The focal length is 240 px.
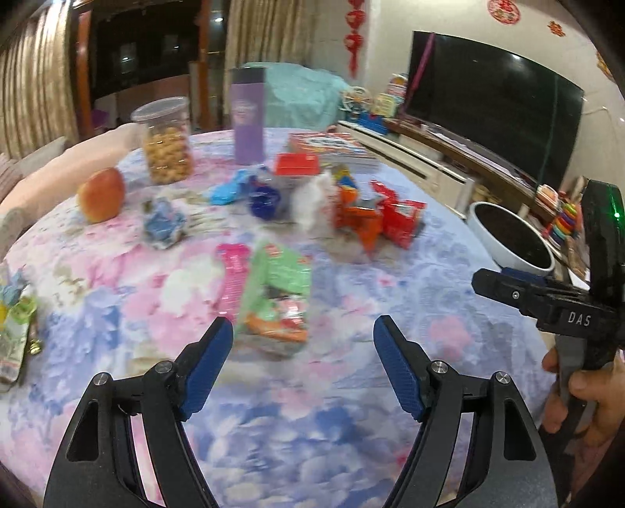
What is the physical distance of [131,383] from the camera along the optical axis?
0.06 meters

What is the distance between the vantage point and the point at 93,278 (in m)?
0.20

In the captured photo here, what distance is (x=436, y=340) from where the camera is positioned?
7.19 inches

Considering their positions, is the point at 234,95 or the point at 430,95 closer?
the point at 234,95

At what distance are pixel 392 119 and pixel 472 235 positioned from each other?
58.13 inches

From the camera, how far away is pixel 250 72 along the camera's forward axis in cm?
31.3

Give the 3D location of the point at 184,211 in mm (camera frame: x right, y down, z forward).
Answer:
(-160, -63, 299)

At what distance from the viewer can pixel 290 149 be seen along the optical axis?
0.50 metres

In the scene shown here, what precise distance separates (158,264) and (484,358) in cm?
34.5

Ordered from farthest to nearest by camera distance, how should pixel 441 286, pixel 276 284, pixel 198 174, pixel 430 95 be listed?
pixel 430 95, pixel 198 174, pixel 441 286, pixel 276 284

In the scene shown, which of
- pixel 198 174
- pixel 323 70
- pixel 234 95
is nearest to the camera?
pixel 234 95

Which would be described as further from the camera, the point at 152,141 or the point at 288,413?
the point at 152,141

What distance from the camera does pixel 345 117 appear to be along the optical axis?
1.74 m

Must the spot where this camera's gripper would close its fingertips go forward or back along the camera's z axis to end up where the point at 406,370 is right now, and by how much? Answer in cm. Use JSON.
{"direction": "back", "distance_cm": 5.8}

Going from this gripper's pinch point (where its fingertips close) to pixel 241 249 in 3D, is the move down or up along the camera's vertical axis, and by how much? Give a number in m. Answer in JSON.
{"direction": "up", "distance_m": 0.043}

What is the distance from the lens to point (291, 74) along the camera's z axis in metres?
1.73

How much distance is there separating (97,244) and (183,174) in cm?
20.9

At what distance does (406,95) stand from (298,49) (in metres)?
1.62

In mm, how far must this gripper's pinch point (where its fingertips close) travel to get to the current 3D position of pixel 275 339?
31

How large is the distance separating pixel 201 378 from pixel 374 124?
1884mm

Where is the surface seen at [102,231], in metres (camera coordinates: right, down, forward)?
(-0.284, -0.037, 0.257)

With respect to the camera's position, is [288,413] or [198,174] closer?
[288,413]

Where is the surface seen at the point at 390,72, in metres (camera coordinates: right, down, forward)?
(0.737, -1.526, 1.455)

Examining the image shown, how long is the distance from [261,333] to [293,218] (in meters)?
0.15

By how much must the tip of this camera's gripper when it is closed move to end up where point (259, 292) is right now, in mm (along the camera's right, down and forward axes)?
(-29, -10, 37)

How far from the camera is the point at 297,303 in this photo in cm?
17.3

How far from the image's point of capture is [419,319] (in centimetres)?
19.9
